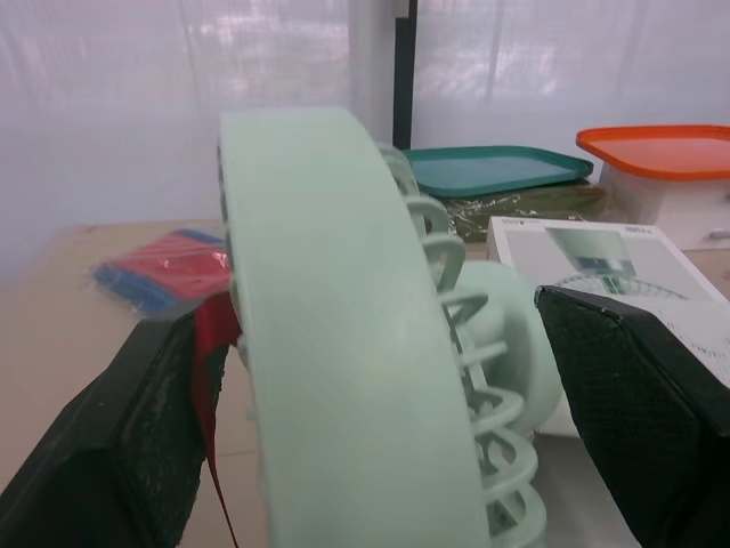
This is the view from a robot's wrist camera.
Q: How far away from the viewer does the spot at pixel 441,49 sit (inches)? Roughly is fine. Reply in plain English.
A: In this image, the depth of the spot at pixel 441,49 is roughly 30 inches.
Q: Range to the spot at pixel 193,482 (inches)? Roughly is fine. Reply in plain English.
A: From the lens, the spot at pixel 193,482 is about 3 inches away.
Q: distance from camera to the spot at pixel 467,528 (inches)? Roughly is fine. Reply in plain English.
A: Seen from the camera, the spot at pixel 467,528 lies at a depth of 2 inches.
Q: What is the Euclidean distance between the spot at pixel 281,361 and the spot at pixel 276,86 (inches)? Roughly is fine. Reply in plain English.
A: Measured in 3D, the distance from the spot at pixel 281,361 to the spot at pixel 276,86 is 30 inches.
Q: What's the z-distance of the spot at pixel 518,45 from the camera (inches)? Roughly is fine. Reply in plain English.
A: Relative to the camera, the spot at pixel 518,45 sits at a depth of 31 inches.
